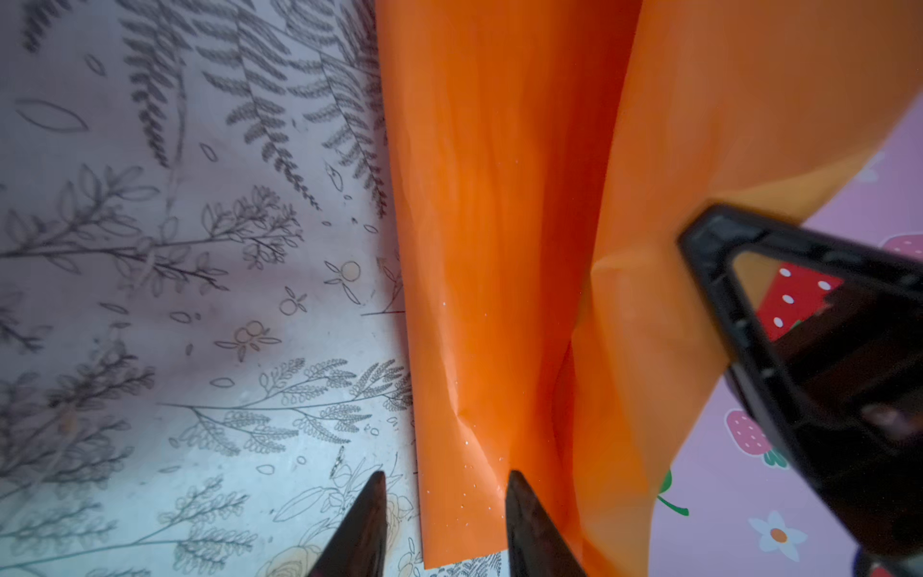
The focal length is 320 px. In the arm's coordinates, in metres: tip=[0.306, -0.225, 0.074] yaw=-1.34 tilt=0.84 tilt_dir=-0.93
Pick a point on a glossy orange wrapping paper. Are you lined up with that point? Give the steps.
Glossy orange wrapping paper: at (524, 79)
Where the gripper would land if lowered vertically: (337, 410)
Offset right in the picture ~ 0.070 m
Offset up in the picture ~ 0.131 m
Picture right, in the arm's axes = (cos(yaw), sin(yaw)) = (cos(-1.34), sin(-1.34)) = (0.229, -0.973)
Picture up, in the arm's axes = (-sin(yaw), cos(yaw)) = (0.973, 0.229)
Move = offset right * picture right + offset up * picture up = 0.070 * (0.229, -0.973) + 0.131 * (0.973, 0.229) = (0.143, -0.038) m
Target = tip + move = (0.306, -0.225) + (0.143, -0.038) = (0.449, -0.263) m
Distance to move = sqrt(0.143**2 + (-0.038)**2) = 0.148 m
Lined up (within 0.02 m)? 0.148 >= 0.02, so no
